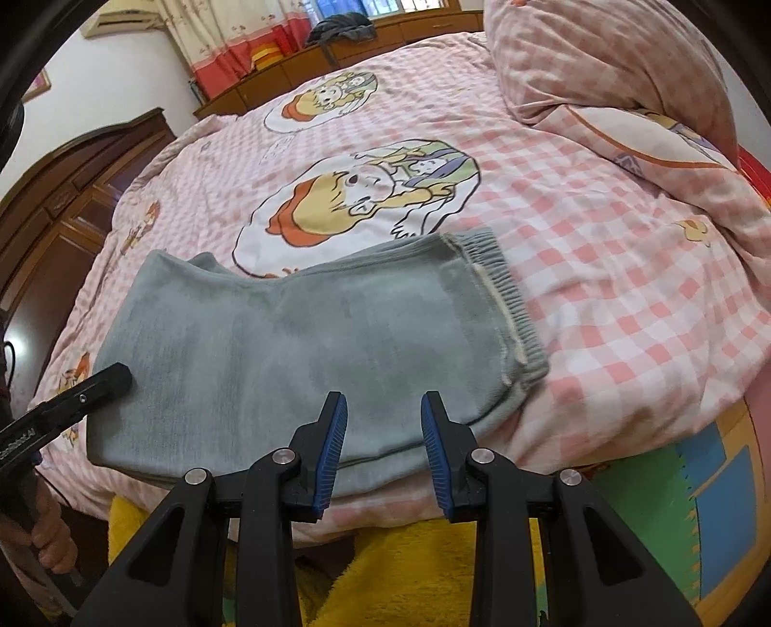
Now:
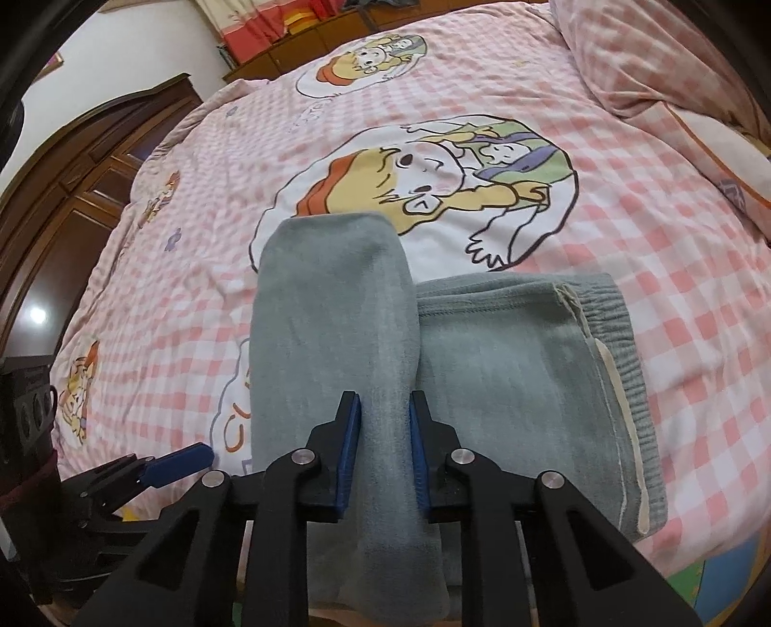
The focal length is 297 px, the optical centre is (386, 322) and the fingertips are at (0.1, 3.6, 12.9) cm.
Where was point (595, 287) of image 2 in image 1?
[475, 234]
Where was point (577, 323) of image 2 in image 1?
[460, 256]
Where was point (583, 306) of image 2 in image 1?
[466, 246]
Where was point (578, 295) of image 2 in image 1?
[462, 240]
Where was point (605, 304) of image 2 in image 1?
[482, 243]
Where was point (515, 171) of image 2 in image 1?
[434, 178]
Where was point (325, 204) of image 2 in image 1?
[291, 217]
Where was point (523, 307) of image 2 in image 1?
[423, 254]
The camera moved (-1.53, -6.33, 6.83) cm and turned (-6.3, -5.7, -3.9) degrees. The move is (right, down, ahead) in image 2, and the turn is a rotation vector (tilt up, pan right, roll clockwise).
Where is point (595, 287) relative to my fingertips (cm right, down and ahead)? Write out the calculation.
Same point in image 1: (475, 234)
Lens distortion: noticeable, but triangulation still works here
With the camera's turn undone = (475, 234) rotated by (6.3, 5.7, 3.9) degrees = (520, 201)
Parallax in y = 201 − 287 = -86 px
Pixels from centre = 201 − 322 = -121 px
Depth = (focal length × move down − pixels from centre × move ahead) ÷ parallax = (297 × (-6.33) − (-121) × 6.83) ÷ (-86) = (-1880.01 − (-826.43)) ÷ (-86) = -1053.58 ÷ (-86) = 12.3 cm
Right of the camera ≈ 10.6 cm
Down from the camera ≈ -1.8 cm
Offset = (right, down, depth) − fingertips = (10.6, -1.8, 12.3) − (0.1, 3.6, 12.9) = (10.5, -5.4, -0.6) cm
Is that point where the fingertips would close? no
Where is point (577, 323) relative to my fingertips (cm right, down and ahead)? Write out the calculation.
Same point in image 1: (460, 256)
Lens distortion: noticeable, but triangulation still works here
With the camera's turn undone = (460, 256) rotated by (6.3, 5.7, 3.9) degrees = (501, 225)
Parallax in y = 225 − 323 = -98 px
Pixels from centre = 225 − 322 = -97 px
Depth = (focal length × move down − pixels from centre × move ahead) ÷ parallax = (297 × (-6.33) − (-97) × 6.83) ÷ (-98) = (-1880.01 − (-662.51)) ÷ (-98) = -1217.5 ÷ (-98) = 12.4 cm
Right of the camera ≈ 9.4 cm
Down from the camera ≈ 0.0 cm
Offset = (right, down, depth) − fingertips = (9.4, 0.0, 12.4) − (0.1, 3.6, 12.9) = (9.3, -3.6, -0.5) cm
Is that point where the fingertips would close? no
